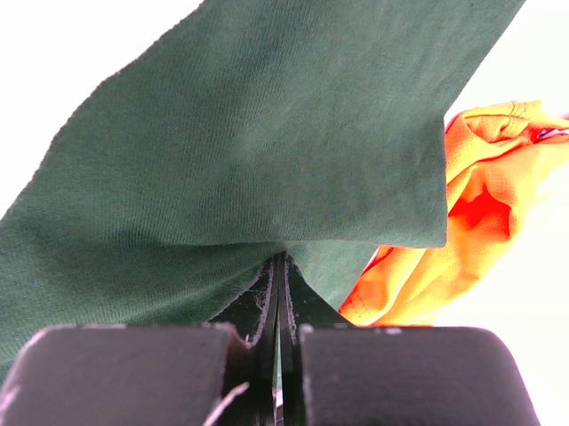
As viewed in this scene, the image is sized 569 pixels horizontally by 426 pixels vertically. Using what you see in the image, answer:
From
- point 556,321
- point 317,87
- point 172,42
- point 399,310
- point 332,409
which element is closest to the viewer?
point 332,409

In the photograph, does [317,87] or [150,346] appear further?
[317,87]

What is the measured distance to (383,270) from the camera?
202 mm

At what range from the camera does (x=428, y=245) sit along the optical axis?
171 millimetres

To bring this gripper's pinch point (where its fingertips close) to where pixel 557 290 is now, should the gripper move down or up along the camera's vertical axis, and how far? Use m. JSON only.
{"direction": "down", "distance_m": 0.062}

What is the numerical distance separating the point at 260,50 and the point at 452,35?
0.263ft

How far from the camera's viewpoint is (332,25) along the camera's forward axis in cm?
9.4

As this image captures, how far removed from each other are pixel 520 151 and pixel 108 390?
207 millimetres

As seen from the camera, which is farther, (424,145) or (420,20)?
(424,145)

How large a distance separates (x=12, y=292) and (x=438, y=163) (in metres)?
0.163

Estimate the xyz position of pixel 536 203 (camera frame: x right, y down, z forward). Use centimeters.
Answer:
(16.0, -0.6, 21.6)

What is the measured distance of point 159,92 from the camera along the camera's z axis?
0.081m

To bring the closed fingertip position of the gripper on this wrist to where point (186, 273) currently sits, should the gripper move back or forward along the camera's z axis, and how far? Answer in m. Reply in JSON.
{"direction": "back", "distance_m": 0.034}

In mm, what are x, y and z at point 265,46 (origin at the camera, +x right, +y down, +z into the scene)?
(-4, -42, 87)

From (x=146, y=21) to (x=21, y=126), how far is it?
0.108ft

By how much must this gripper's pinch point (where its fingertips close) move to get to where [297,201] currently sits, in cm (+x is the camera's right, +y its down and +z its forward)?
(0.7, -2.5, -2.2)

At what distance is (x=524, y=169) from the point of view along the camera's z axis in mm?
163

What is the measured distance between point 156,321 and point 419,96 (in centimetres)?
13.0

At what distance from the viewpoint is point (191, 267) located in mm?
115

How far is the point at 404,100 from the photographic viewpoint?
13.4cm

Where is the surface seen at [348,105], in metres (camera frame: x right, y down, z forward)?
(0.023, -0.038, 0.121)

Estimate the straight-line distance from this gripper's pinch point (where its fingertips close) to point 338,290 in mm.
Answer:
65

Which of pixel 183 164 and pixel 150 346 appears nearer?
pixel 150 346

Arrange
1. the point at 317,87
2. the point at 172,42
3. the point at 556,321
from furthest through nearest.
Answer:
the point at 556,321 → the point at 317,87 → the point at 172,42

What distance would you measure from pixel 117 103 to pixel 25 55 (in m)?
0.018

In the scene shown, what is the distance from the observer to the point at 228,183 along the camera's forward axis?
10.8 cm

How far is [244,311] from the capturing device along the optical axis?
0.086 metres
